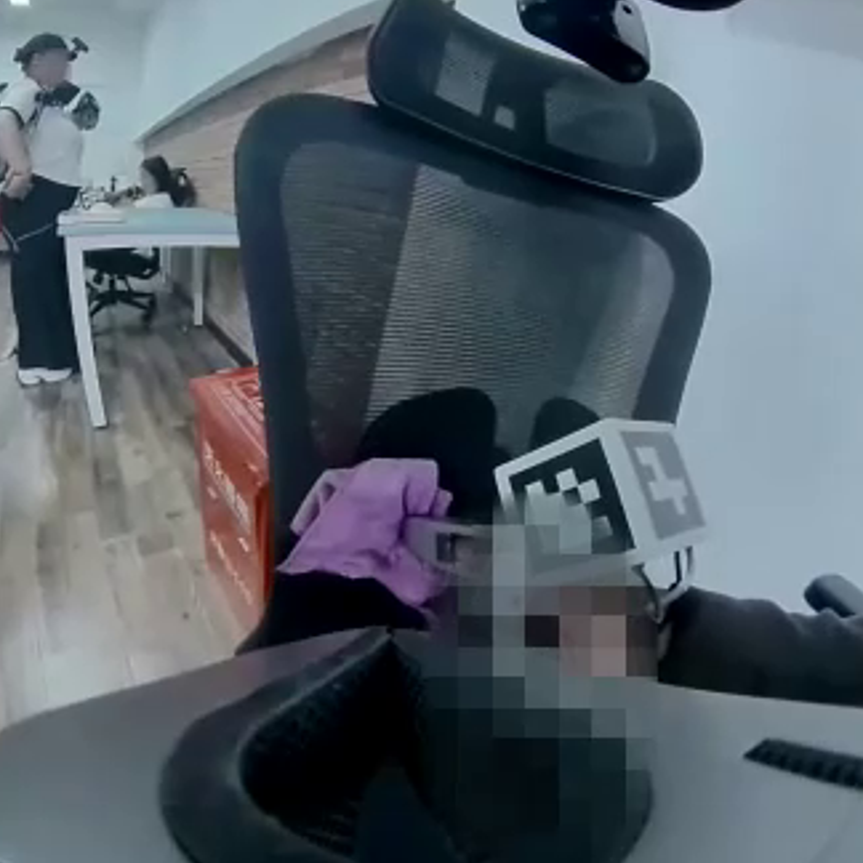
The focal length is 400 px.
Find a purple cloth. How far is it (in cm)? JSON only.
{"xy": [347, 526], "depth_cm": 29.4}
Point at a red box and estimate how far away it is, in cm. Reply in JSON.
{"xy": [235, 507], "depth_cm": 68.0}
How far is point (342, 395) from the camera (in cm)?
32.3
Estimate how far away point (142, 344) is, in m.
2.158
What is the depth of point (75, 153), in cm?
118.9
